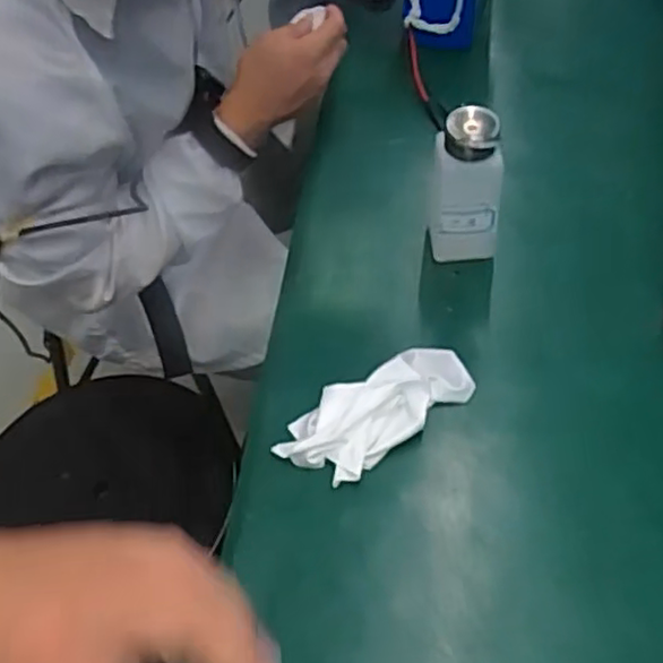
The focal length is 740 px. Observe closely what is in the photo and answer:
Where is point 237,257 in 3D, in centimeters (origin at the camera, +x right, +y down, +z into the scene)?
(-11.3, -8.8, 88.8)

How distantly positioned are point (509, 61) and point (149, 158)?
0.395 metres

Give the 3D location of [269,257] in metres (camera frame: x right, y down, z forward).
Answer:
(-0.074, -0.089, 0.897)

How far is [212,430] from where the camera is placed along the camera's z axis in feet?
3.037

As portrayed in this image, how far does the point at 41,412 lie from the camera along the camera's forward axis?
36.51 inches

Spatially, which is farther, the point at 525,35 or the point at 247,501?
the point at 525,35

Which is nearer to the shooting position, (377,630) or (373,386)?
(377,630)

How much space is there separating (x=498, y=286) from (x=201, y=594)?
1.345 feet

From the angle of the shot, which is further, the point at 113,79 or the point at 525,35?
the point at 525,35

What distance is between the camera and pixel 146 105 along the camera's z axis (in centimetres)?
63.9

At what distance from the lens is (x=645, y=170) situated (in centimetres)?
68.3

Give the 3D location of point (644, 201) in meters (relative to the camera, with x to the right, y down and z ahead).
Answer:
(0.282, -0.117, 0.665)

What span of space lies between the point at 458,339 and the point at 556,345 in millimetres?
80

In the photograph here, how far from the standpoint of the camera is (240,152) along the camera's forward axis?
2.347 ft

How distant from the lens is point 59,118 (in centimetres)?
56.3

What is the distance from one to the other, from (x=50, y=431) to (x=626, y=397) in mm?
674

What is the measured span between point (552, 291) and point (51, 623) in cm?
48.1

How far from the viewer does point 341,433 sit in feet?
1.726

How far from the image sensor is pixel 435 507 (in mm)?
522

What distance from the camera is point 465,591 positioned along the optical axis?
1.604 ft

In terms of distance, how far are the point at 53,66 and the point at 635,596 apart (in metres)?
0.553

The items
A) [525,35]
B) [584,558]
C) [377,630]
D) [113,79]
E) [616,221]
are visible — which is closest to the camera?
[377,630]

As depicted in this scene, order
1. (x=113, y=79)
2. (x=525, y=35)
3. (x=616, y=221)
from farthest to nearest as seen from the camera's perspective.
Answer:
(x=525, y=35), (x=616, y=221), (x=113, y=79)
